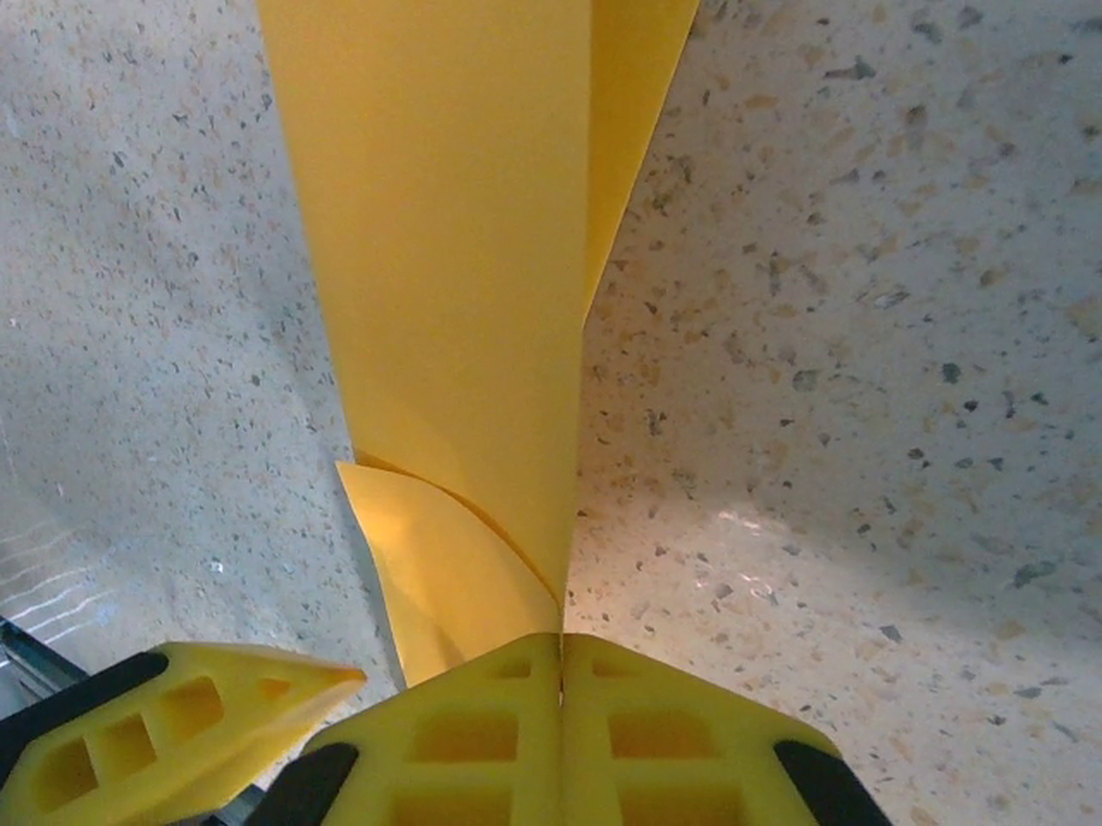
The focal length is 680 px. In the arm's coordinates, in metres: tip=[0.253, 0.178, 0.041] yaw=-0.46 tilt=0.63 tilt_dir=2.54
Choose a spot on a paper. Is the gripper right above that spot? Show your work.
Paper: at (469, 136)
Spot straight below the gripper: (674, 560)
Error right in the picture ≈ -0.038 m
Error up in the picture ≈ 0.069 m
Picture right, in the arm's axes = (cos(yaw), sin(yaw)) = (cos(-0.46), sin(-0.46)) = (0.896, -0.444)
Picture up, in the arm's axes = (-sin(yaw), cos(yaw)) = (0.444, 0.896)
Move = error right · picture right + error up · picture up = -0.038 · (0.896, -0.444) + 0.069 · (0.444, 0.896) = (-0.003, 0.079) m
Target = tip + move = (0.253, 0.178) + (-0.003, 0.079) = (0.250, 0.257) m
Length of the move = √((-0.003)² + 0.079²) = 0.079 m
Lined up (within 0.02 m)? 0.079 ≥ 0.02, so no
